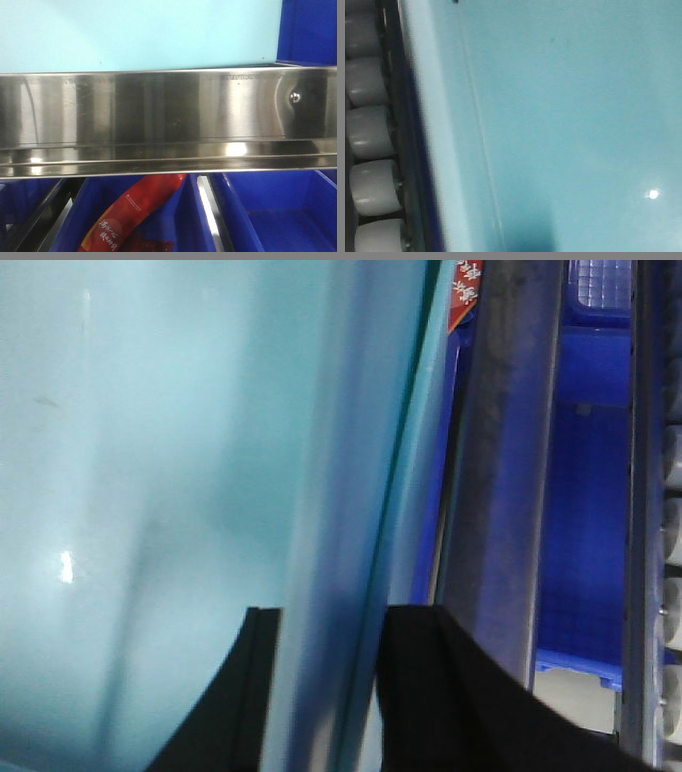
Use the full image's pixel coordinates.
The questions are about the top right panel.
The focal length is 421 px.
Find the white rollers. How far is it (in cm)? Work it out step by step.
Pixel: (376, 186)
Edges: (370, 162), (378, 215)
Size in the image = sqrt((378 - 370)**2 + (215 - 162)**2) = 54 px
Real size ~ 3.3 cm
Depth = focal length * real size / size in the image = 421 * 3.3 / 54 = 25.7 cm
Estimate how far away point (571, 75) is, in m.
0.206
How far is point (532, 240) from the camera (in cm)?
21.1
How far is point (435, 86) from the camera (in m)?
0.121
